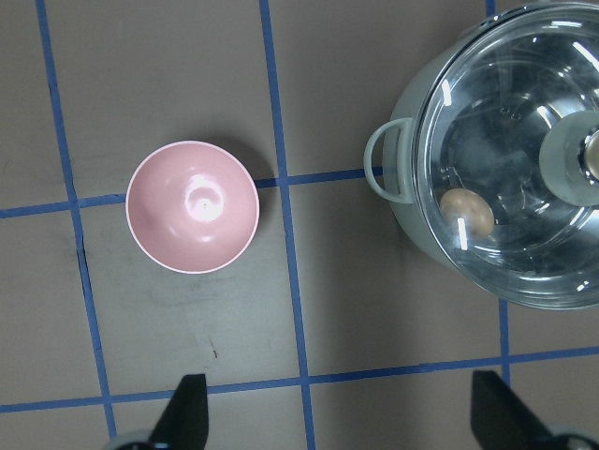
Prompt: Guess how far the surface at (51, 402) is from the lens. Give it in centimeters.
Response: Maybe 52.4cm.

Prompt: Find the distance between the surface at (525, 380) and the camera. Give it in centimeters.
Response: Depth: 51.8cm.

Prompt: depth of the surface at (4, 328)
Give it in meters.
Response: Roughly 0.512m.

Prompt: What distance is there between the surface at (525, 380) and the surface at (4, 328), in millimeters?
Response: Roughly 625mm in a straight line.

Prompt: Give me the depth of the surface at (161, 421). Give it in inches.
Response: I'd say 4.5in.

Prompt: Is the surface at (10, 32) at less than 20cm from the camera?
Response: no

